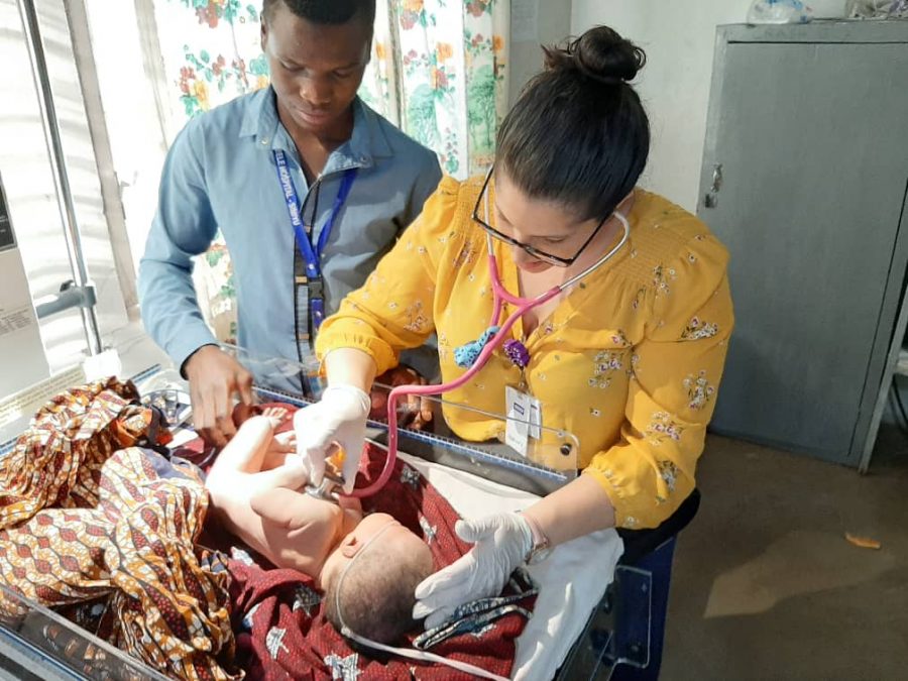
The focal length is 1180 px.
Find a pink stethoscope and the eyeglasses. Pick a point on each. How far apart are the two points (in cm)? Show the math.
Pink stethoscope: at (487, 346), depth ~ 152.9 cm
Eyeglasses: at (526, 245), depth ~ 148.7 cm
Difference across the image ~ 13.6 cm
Depth difference = 152.9 - 148.7 = 4.2 cm
Distance = sqrt(difference across the image**2 + depth difference**2) = sqrt(13.6**2 + 4.2**2) = 14.2 cm
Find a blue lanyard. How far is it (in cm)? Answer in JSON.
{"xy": [302, 234], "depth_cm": 183.0}
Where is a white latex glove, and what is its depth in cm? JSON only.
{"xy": [475, 566], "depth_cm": 139.6}
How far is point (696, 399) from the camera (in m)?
1.49
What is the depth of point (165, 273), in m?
1.86
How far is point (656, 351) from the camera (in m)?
1.50
